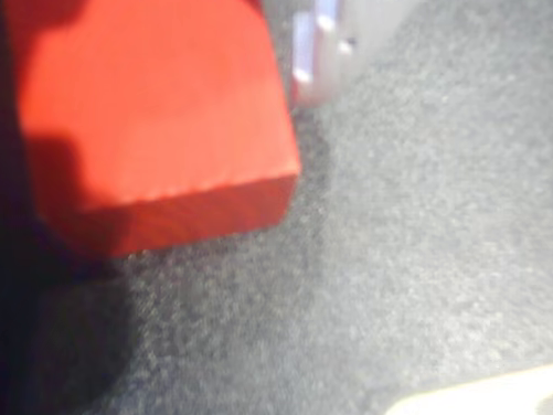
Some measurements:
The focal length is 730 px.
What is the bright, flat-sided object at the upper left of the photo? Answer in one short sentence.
It is a red block.

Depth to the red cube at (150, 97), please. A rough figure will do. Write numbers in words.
eight centimetres

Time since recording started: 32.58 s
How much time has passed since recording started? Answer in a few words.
32.58 s

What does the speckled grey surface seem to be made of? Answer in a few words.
Carpet-like fabric, possibly felt

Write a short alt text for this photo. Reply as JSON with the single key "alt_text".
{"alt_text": "Blurry close-up of a red block on a speckled grey surface, with a pale object at the lower right edge"}

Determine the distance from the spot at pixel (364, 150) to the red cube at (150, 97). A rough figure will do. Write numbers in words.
four centimetres

